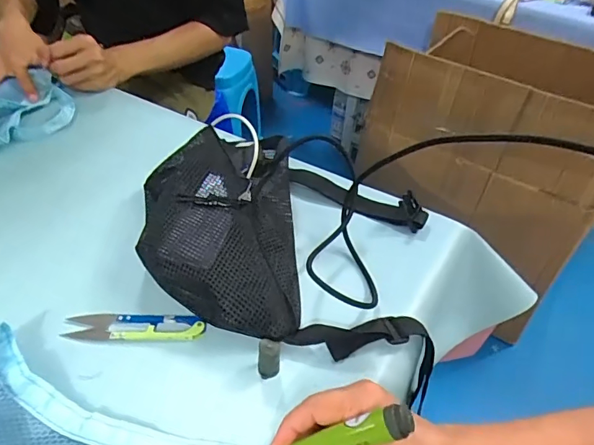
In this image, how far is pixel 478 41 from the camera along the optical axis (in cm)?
121.5

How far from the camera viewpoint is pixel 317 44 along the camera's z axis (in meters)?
1.573

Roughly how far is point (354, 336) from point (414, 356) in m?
0.057

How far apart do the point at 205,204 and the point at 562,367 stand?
1352mm

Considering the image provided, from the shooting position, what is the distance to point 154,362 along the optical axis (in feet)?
1.250

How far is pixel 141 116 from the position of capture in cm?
66.3

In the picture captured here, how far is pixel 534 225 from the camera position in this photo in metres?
1.041

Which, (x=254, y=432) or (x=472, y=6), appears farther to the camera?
(x=472, y=6)

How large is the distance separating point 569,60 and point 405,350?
3.772ft

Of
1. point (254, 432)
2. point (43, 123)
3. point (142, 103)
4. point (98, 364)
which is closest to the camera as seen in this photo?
point (254, 432)

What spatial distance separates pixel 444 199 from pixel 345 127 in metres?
0.719

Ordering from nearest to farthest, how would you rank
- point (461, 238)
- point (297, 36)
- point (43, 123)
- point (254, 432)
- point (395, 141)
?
point (254, 432), point (461, 238), point (43, 123), point (395, 141), point (297, 36)

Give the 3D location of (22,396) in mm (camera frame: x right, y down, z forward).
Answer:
(-195, 123, 329)

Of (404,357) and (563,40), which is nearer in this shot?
(404,357)

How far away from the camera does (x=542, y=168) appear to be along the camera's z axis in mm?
978

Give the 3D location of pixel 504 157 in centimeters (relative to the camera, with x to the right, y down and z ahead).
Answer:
(45.7, -14.3, 102.3)

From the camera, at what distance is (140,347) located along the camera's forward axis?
0.389 meters

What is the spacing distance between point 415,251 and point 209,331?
0.774 ft

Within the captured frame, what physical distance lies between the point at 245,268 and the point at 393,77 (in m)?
0.830

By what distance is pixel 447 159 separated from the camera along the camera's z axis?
3.585 feet

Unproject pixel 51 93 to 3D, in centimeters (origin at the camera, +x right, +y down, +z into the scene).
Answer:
(-35.6, -18.7, 67.2)

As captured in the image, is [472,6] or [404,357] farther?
[472,6]

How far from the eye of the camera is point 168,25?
3.205 feet
